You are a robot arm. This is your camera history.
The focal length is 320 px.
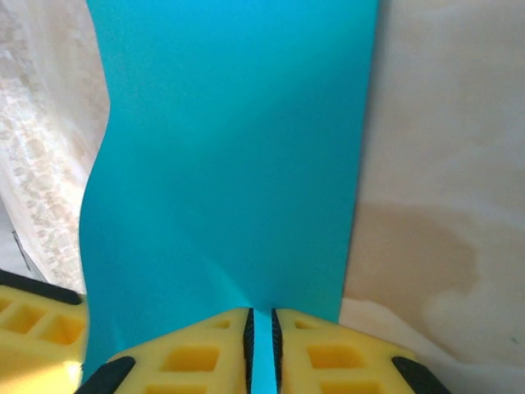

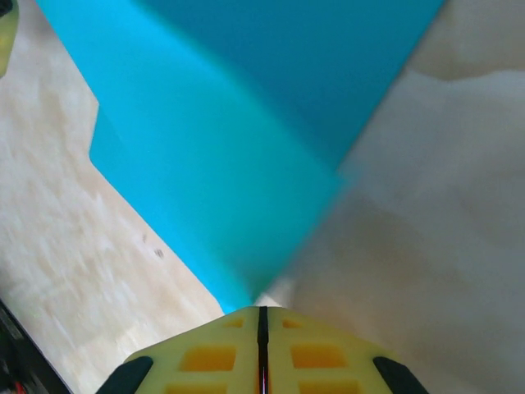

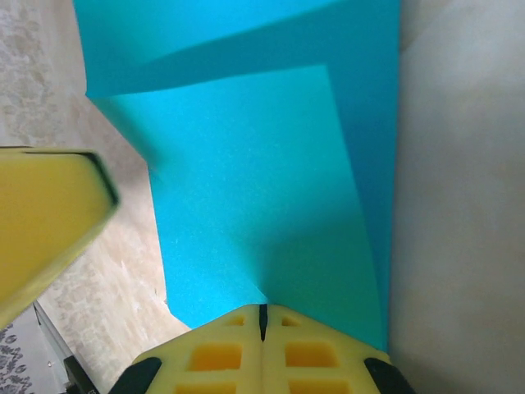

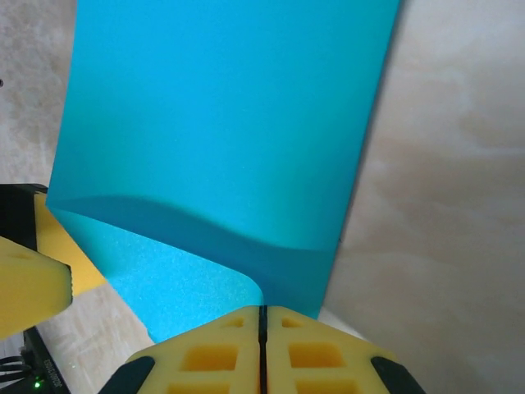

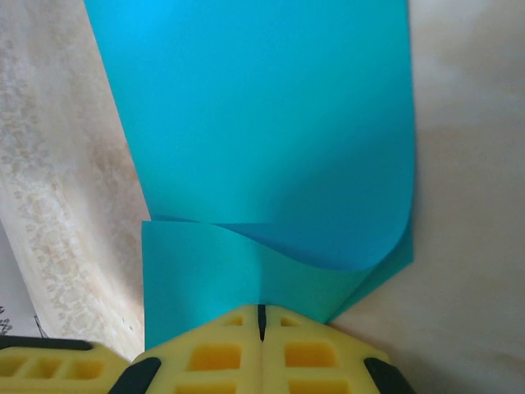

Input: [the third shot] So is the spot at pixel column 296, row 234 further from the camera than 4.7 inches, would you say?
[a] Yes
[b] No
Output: b
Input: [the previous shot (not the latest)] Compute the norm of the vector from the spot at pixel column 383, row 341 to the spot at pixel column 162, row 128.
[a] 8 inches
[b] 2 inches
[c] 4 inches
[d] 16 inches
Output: c
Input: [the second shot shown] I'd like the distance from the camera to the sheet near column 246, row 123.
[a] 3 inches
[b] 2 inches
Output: a
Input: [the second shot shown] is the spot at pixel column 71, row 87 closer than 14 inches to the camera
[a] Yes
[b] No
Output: a
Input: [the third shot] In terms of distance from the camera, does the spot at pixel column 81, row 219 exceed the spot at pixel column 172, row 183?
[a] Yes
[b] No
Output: b
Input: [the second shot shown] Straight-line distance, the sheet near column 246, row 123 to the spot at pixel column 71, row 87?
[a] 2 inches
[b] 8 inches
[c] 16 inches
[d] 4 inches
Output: d
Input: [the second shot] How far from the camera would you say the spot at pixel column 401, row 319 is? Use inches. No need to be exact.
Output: 3 inches.
